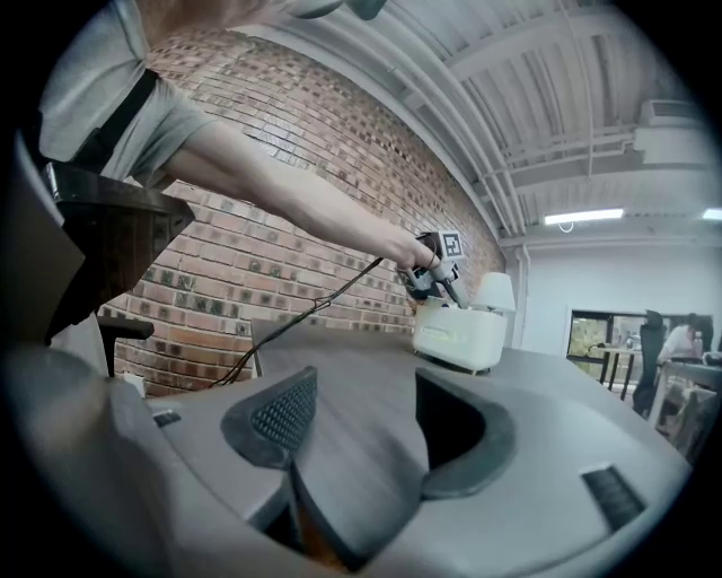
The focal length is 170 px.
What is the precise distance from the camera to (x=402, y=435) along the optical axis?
0.105 m

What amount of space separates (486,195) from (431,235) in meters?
2.423

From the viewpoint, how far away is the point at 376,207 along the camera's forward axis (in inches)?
34.60

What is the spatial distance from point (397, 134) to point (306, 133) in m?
0.735

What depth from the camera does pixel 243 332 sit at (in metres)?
0.536

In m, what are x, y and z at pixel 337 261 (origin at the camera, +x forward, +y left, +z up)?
(0.754, 0.110, 0.117)

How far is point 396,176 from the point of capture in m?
0.967

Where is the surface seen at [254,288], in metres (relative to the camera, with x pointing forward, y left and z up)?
(0.559, 0.392, -0.003)

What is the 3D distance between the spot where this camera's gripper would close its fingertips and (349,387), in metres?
0.095

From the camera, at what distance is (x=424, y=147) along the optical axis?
46.33 inches

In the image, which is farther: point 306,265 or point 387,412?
point 306,265

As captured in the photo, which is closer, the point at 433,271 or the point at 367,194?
the point at 433,271

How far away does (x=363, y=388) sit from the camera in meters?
0.182

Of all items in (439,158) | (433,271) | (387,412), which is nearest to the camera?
(387,412)

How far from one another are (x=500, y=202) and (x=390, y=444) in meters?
2.963

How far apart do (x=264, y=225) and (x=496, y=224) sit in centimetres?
330.9

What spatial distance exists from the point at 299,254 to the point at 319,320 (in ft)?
0.942

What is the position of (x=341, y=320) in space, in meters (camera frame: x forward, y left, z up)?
(0.776, 0.098, -0.150)

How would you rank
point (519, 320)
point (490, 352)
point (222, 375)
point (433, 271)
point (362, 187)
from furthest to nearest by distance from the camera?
1. point (519, 320)
2. point (362, 187)
3. point (222, 375)
4. point (433, 271)
5. point (490, 352)

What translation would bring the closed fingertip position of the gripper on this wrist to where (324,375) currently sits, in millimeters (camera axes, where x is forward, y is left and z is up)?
(93, 41, -58)

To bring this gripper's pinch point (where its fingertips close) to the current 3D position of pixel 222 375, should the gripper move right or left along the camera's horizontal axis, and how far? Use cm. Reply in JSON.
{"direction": "left", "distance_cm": 50.9}

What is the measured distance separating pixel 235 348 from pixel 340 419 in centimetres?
60.8

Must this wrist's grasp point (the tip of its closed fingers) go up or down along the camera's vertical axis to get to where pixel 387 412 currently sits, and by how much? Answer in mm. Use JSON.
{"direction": "down", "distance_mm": 63}

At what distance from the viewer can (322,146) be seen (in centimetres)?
67.6

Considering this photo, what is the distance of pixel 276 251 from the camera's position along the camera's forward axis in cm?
60.2

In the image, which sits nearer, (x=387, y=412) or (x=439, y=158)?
(x=387, y=412)

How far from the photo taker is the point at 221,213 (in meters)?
0.475
